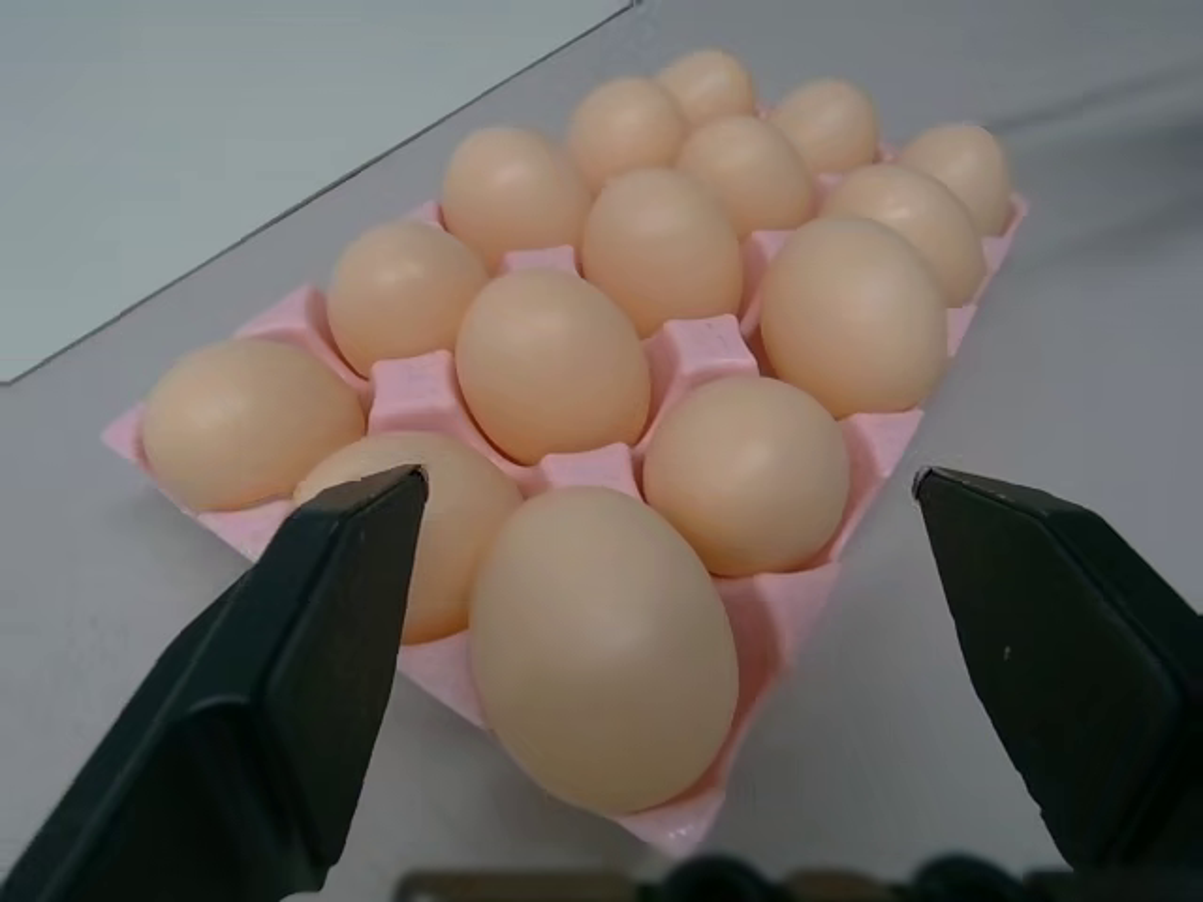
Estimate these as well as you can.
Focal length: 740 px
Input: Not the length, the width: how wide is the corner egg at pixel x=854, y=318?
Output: 0.038 metres
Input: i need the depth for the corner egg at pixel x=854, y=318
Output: 0.148 metres
